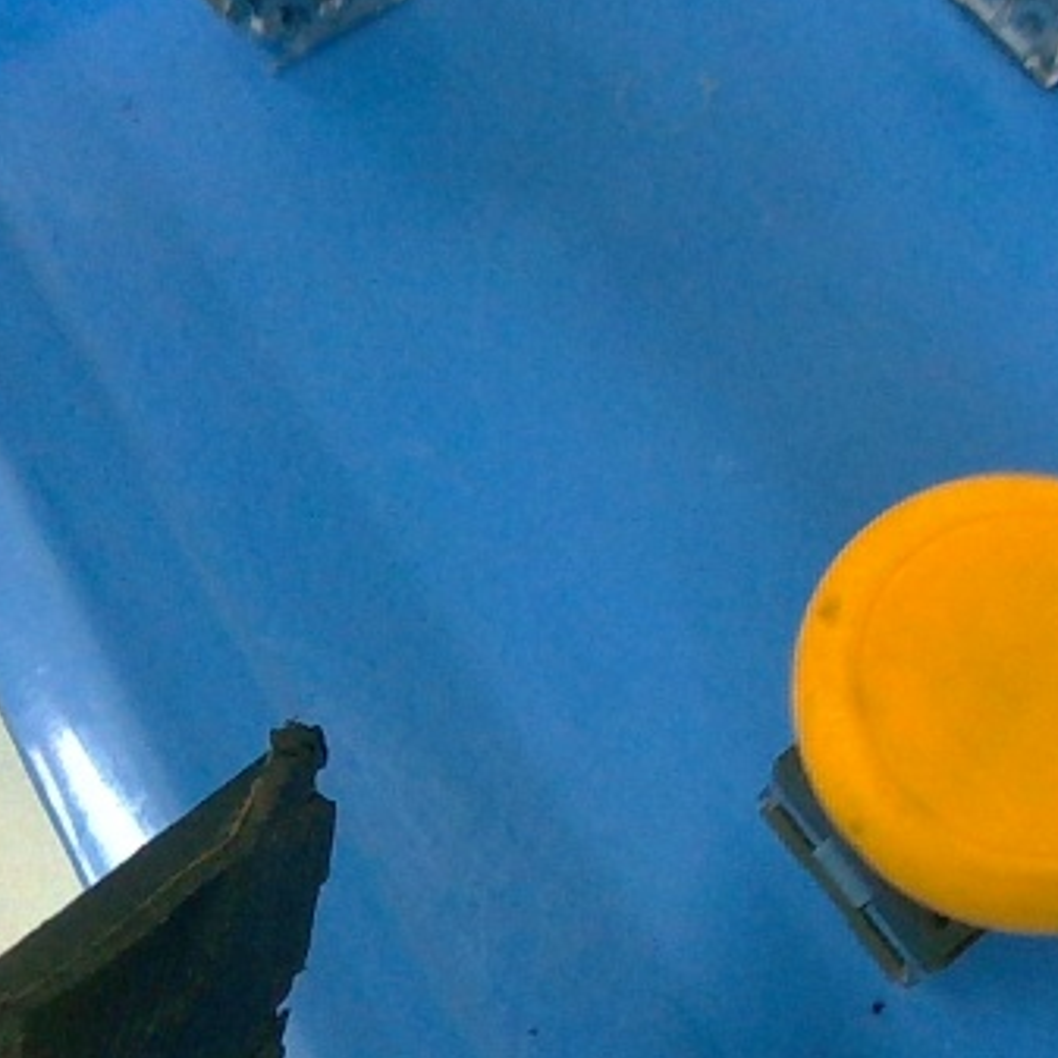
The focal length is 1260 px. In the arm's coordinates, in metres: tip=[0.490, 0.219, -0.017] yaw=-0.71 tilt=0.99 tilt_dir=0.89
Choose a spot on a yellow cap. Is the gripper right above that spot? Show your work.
Yellow cap: pixel (1025, 704)
Going straight down, the gripper lands at: (828, 794)
Error right in the image: about 0.015 m
Error up in the image: about 0.007 m
Image right, in the arm's axes = (cos(yaw), sin(yaw)) = (cos(-0.71), sin(-0.71)) = (0.758, -0.652)
Image up, in the arm's axes = (-sin(yaw), cos(yaw)) = (0.652, 0.758)
Move = error right * image right + error up * image up = 0.015 * (0.758, -0.652) + 0.007 * (0.652, 0.758) = (0.016, -0.004) m
New position = tip + move = (0.490, 0.219) + (0.016, -0.004) = (0.506, 0.215) m
Length of the move = sqrt(0.016^2 + (-0.004)^2) = 0.016 m
Lined up (within 0.02 m)? 0.016 < 0.02, so yes
